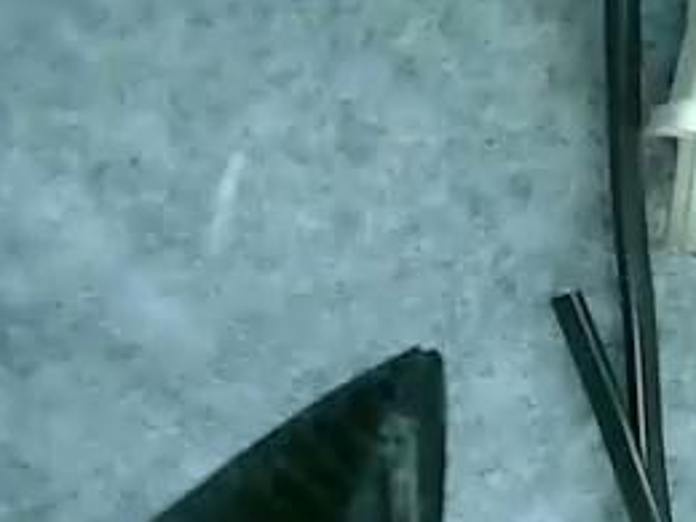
Prompt: What's the z-distance of the spot at column 301, row 354 from the camera?
Response: Looking through the camera, the spot at column 301, row 354 is about 178 millimeters away.

Prompt: Depth reading at the spot at column 424, row 113?
Response: The range from the camera to the spot at column 424, row 113 is 170 millimeters.

Prompt: does the spot at column 317, row 22 sit further than 90 millimeters away from the lens
(Y/N)
Response: Y.

Prompt: Compute the depth of the spot at column 475, row 410 in camera coordinates.
Response: The spot at column 475, row 410 sits 180 millimeters from the camera.

Prompt: Give me the depth of the spot at column 228, row 54.
Response: The camera depth at the spot at column 228, row 54 is 169 millimeters.

Prompt: How far does the spot at column 228, row 54 sit from the spot at column 333, row 140?
Response: A string stretched from the spot at column 333, row 140 to the spot at column 228, row 54 would measure 18 millimeters.

Prompt: Give me the range from the camera to the spot at column 333, row 140.
Response: From where the picture was taken, the spot at column 333, row 140 is about 171 millimeters away.

Prompt: Tell me the distance between the camera and the spot at column 178, row 6.
Response: The range from the camera to the spot at column 178, row 6 is 168 millimeters.

